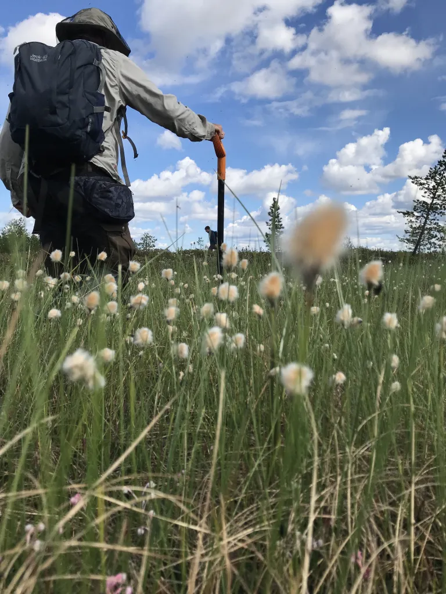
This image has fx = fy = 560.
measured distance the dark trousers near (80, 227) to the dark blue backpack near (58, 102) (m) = 0.497
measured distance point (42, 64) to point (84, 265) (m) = 0.827
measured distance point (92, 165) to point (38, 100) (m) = 0.312
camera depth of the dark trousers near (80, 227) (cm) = 228.8
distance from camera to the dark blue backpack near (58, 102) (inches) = 79.9
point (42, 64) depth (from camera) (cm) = 204.8
